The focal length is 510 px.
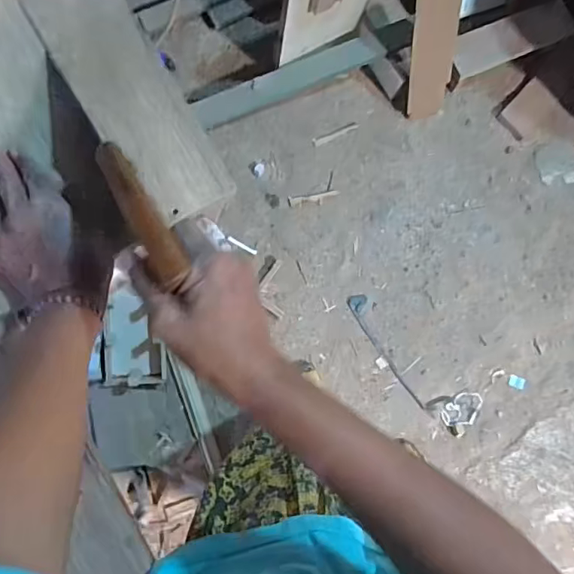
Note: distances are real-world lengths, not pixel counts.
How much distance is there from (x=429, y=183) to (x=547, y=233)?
33.4 centimetres

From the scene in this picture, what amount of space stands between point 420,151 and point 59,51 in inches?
40.36

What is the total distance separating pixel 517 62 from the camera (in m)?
1.307

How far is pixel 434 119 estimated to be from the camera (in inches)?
51.34

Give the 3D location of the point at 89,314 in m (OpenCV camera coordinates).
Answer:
(-0.134, 0.020, 0.355)

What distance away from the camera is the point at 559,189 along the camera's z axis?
1.317 meters

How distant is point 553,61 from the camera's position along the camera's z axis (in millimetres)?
1402

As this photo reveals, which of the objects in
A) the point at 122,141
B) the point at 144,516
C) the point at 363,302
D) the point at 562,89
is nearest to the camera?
the point at 122,141

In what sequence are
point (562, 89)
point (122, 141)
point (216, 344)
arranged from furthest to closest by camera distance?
point (562, 89) → point (122, 141) → point (216, 344)

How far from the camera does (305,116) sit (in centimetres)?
126.5

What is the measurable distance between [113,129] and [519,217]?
1132 mm

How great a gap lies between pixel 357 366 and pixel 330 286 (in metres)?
0.202

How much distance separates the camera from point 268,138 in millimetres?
1251

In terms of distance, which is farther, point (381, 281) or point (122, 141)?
point (381, 281)

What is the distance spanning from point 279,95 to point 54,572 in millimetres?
1177

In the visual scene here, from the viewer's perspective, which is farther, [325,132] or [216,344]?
[325,132]

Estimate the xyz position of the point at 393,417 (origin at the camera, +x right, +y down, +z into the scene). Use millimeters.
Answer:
(252, 310, 1178)

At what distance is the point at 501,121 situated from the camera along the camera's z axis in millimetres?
1326

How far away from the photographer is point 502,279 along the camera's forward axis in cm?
126.1

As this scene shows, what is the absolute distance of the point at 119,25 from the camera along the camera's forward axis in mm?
438

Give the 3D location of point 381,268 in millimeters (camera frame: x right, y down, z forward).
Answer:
(231, -42, 1231)

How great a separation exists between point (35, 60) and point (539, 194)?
122.9cm
